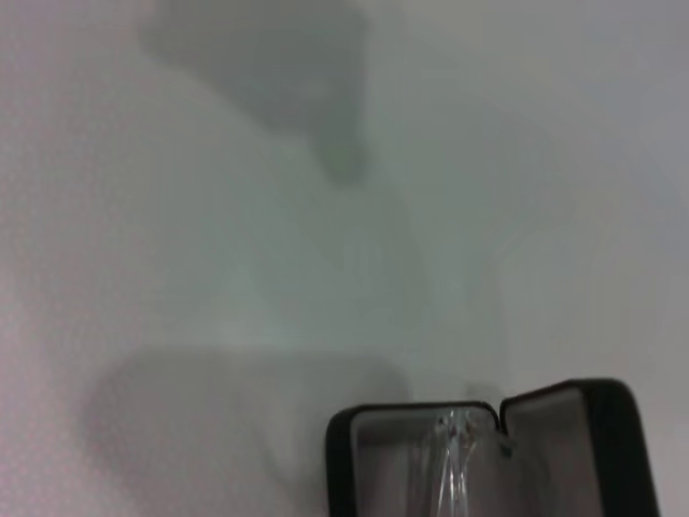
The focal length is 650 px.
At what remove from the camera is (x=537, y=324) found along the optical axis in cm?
29.7

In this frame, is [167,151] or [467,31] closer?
[167,151]

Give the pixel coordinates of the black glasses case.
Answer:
(587, 430)

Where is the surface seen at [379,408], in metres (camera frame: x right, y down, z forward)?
(0.009, 0.050, 0.219)

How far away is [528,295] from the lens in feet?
0.980

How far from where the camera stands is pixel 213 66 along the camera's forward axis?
24.0 cm

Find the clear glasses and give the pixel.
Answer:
(452,463)

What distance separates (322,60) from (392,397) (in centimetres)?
14.2

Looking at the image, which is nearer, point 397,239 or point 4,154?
point 4,154

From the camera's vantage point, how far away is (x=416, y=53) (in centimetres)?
31.4

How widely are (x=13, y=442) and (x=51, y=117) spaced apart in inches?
3.77

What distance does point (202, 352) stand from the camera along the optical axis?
206 mm

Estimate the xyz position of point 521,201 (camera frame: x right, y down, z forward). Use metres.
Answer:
(0.082, -0.028, 0.317)

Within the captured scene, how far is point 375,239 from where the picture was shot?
258 mm

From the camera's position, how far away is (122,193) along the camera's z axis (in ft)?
0.680

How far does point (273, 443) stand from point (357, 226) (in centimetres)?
8.9

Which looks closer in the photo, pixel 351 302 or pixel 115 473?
pixel 115 473

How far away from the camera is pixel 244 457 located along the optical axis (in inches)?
8.02

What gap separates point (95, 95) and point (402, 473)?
0.527 ft
